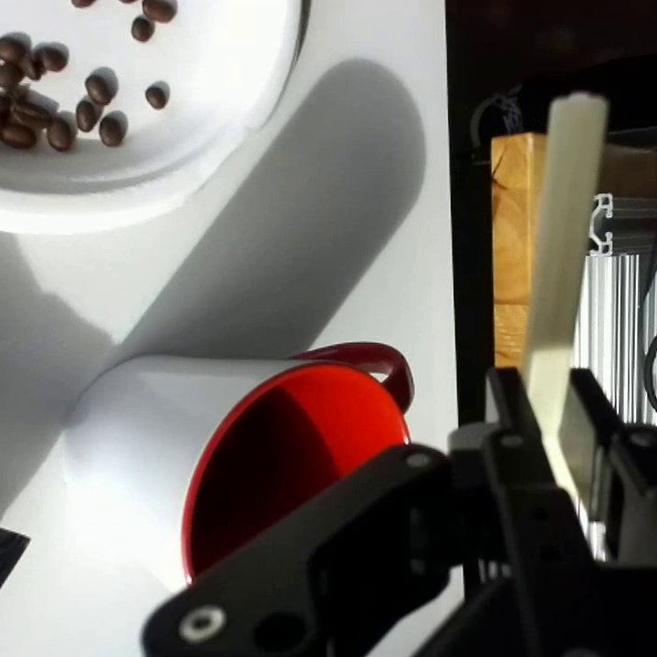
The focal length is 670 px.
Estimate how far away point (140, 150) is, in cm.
26.1
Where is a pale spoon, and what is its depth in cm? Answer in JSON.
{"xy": [568, 201], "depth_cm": 14.4}
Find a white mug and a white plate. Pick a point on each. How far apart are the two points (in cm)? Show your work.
White mug: at (162, 423), depth ≈ 20.8 cm
White plate: at (45, 205), depth ≈ 22.3 cm
Difference across the image ≈ 8.4 cm
Depth difference = 22.3 - 20.8 = 1.5 cm
Straight-line distance = √(difference across the image² + depth difference²) = √(8.4² + 1.5²) = 8.5 cm
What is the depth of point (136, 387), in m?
0.238
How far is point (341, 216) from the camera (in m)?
0.347
